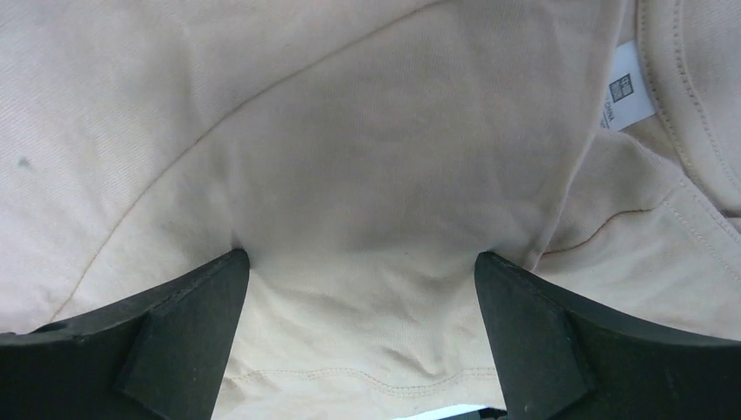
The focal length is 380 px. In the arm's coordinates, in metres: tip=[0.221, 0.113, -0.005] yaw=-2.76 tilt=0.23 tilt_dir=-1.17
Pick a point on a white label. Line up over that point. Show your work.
White label: at (627, 87)
Where the gripper would land: (359, 255)
Gap right in the picture ≈ 0.075 m
Gap up in the picture ≈ 0.069 m
Picture right, in the arm's axes = (cos(yaw), sin(yaw)) = (cos(-2.76), sin(-2.76)) = (-0.928, -0.372)
Picture up, in the arm's axes = (-sin(yaw), cos(yaw)) = (0.372, -0.928)
Move = gap right * picture right + gap up * picture up = 0.075 * (-0.928, -0.372) + 0.069 * (0.372, -0.928) = (-0.044, -0.092) m
Target = tip + move = (0.221, 0.113) + (-0.044, -0.092) = (0.177, 0.021) m
Length of the move = sqrt((-0.044)^2 + (-0.092)^2) = 0.102 m
Lined up to begin with (within 0.02 m)? 0.102 >= 0.02, so no
